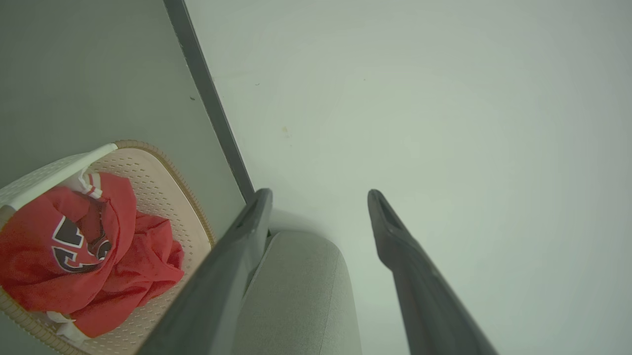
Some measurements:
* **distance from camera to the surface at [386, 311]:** 981 mm
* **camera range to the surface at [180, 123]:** 565 mm
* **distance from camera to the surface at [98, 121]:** 395 mm
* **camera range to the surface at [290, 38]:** 507 mm
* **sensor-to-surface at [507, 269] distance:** 727 mm
